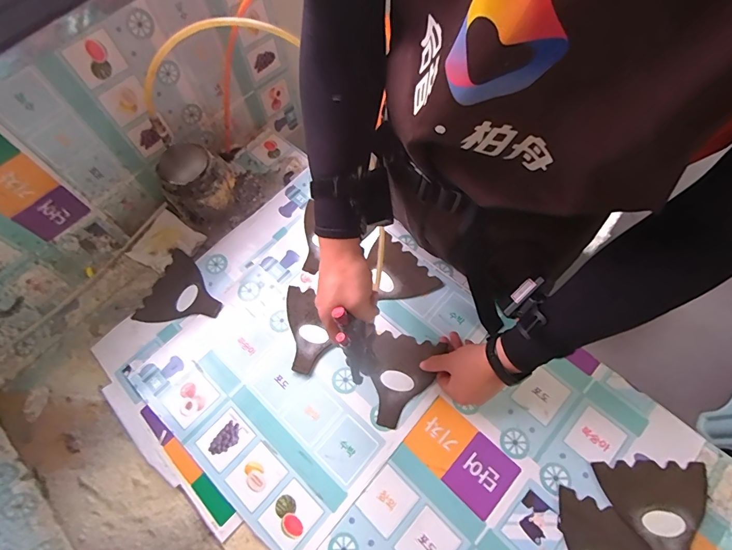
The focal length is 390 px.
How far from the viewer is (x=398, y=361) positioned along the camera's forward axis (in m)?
0.592

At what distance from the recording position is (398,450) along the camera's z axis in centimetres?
54.0

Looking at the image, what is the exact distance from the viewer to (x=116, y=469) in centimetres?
54.8

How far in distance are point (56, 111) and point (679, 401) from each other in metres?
1.785

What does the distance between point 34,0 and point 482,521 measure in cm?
82.8

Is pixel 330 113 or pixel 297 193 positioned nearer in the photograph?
pixel 330 113

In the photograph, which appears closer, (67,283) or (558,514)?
(558,514)

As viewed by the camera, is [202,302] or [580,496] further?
[202,302]

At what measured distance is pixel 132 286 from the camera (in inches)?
26.48

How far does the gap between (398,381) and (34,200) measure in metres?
0.597

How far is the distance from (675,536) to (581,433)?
0.148m

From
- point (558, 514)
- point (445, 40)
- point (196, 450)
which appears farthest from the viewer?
point (196, 450)

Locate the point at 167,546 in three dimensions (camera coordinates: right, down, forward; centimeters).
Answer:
(-25.9, 35.4, 50.7)

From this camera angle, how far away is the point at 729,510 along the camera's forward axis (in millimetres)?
503

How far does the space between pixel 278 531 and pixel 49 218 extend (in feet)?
1.871

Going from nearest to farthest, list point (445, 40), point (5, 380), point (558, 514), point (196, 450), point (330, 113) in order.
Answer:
point (445, 40) < point (330, 113) < point (558, 514) < point (196, 450) < point (5, 380)

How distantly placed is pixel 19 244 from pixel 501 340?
0.712 meters

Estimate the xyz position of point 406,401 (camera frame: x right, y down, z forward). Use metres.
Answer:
(0.059, 0.185, 0.567)

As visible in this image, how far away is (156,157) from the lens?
67.2 centimetres

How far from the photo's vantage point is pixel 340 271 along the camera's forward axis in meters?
0.429

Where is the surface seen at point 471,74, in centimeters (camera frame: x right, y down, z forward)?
(6.4, -12.2, 23.7)

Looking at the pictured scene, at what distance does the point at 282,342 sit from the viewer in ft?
2.021

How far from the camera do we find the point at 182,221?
2.295 ft
